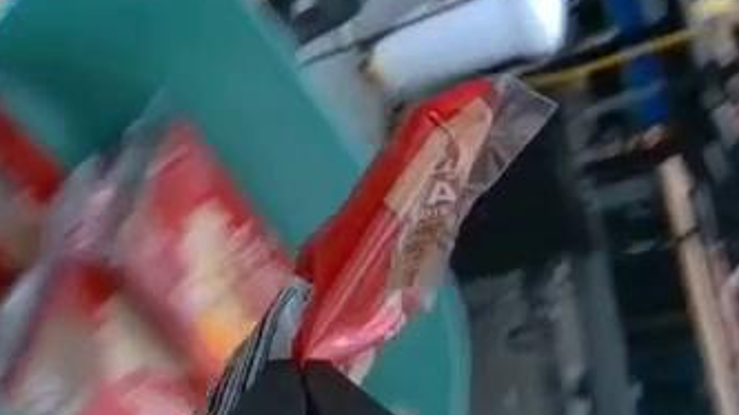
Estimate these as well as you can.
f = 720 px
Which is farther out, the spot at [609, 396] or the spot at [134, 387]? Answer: The spot at [609, 396]
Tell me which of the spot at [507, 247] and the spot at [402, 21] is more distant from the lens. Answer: The spot at [402, 21]
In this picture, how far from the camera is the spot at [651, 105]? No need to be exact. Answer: ~2.9 meters
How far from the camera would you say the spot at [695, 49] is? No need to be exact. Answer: ~2.9 meters
